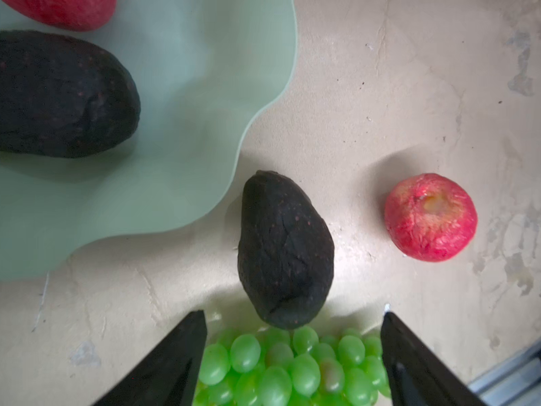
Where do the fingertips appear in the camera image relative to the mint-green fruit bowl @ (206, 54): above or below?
The fingertips appear below the mint-green fruit bowl @ (206, 54) in the camera image.

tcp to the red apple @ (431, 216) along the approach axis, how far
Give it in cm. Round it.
6 cm more.

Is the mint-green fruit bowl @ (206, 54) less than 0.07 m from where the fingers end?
No

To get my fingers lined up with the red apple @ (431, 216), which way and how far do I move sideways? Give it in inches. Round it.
Maybe 4 in right.

